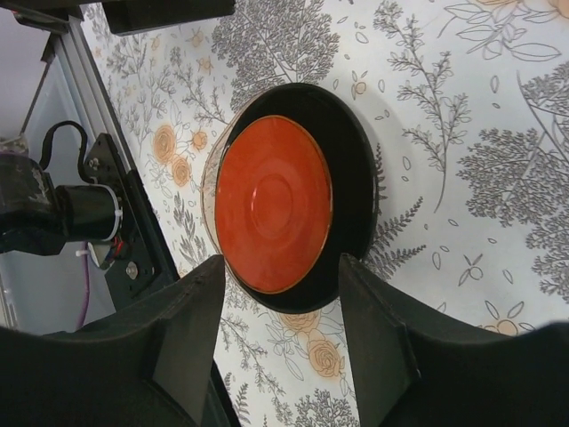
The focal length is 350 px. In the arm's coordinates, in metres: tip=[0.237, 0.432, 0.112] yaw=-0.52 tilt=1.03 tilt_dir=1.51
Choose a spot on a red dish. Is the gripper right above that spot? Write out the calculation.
Red dish: pixel (273, 199)
Going straight down, the gripper lands at: (371, 248)
Gap right in the image ≈ -0.064 m
Gap up in the image ≈ 0.033 m
Image right, in the arm's axes = (cos(yaw), sin(yaw)) = (cos(-0.52), sin(-0.52)) = (0.868, -0.497)
Image up, in the arm's axes = (-sin(yaw), cos(yaw)) = (0.497, 0.868)
Move = gap right * image right + gap up * image up = -0.064 * (0.868, -0.497) + 0.033 * (0.497, 0.868) = (-0.039, 0.060) m
Target = tip + move = (0.237, 0.432) + (-0.039, 0.060) = (0.198, 0.492) m
Distance to move = sqrt((-0.039)^2 + 0.060^2) = 0.072 m
Lined up (within 0.02 m)? 0.072 >= 0.02, so no
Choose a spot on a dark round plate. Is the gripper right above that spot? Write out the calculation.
Dark round plate: pixel (307, 104)
Going straight down, the gripper lands at: (371, 248)
Gap right in the image ≈ -0.025 m
Gap up in the image ≈ 0.088 m
Image right, in the arm's axes = (cos(yaw), sin(yaw)) = (cos(-0.52), sin(-0.52)) = (0.868, -0.497)
Image up, in the arm's axes = (-sin(yaw), cos(yaw)) = (0.497, 0.868)
Move = gap right * image right + gap up * image up = -0.025 * (0.868, -0.497) + 0.088 * (0.497, 0.868) = (0.022, 0.089) m
Target = tip + move = (0.237, 0.432) + (0.022, 0.089) = (0.259, 0.521) m
Distance to move = sqrt(0.022^2 + 0.089^2) = 0.092 m
Lined up (within 0.02 m)? 0.092 >= 0.02, so no
